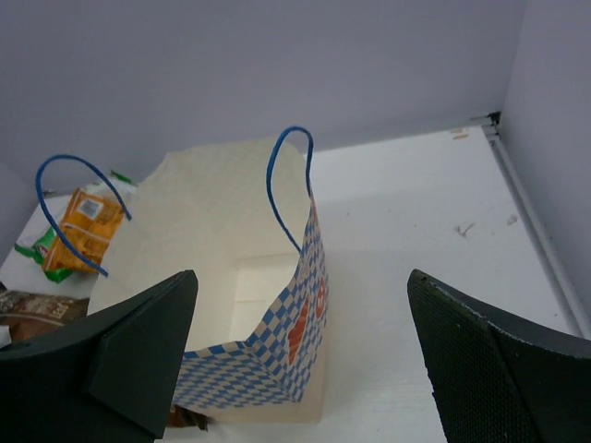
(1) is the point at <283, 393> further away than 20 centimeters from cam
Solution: yes
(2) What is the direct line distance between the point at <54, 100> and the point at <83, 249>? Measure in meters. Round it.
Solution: roughly 0.39 meters
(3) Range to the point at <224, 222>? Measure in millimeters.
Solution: roughly 600 millimeters
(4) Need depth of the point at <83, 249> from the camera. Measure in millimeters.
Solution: roughly 611 millimeters
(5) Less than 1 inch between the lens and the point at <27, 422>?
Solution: no
